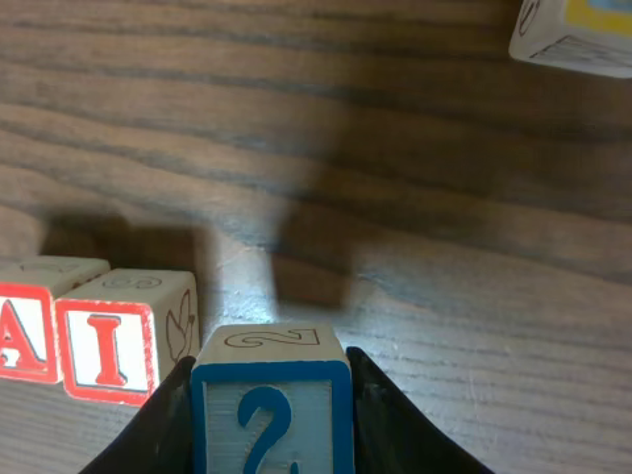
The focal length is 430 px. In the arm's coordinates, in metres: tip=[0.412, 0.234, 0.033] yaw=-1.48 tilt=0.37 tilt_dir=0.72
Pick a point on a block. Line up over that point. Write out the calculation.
Block: at (270, 382)
Where the gripper would land: (261, 392)
Error right in the image ≈ 0.004 m
Error up in the image ≈ 0.007 m
Image right, in the arm's axes = (cos(yaw), sin(yaw)) = (cos(-1.48), sin(-1.48)) = (0.091, -0.996)
Image up, in the arm's axes = (-sin(yaw), cos(yaw)) = (0.996, 0.091)
Move = error right × image right + error up × image up = 0.004 × (0.091, -0.996) + 0.007 × (0.996, 0.091) = (0.007, -0.003) m
Target = tip + move = (0.412, 0.234) + (0.007, -0.003) = (0.419, 0.231) m
Length of the move = √(0.007² + (-0.003)²) = 0.008 m
Already lined up (within 0.02 m)? 0.008 < 0.02, so yes
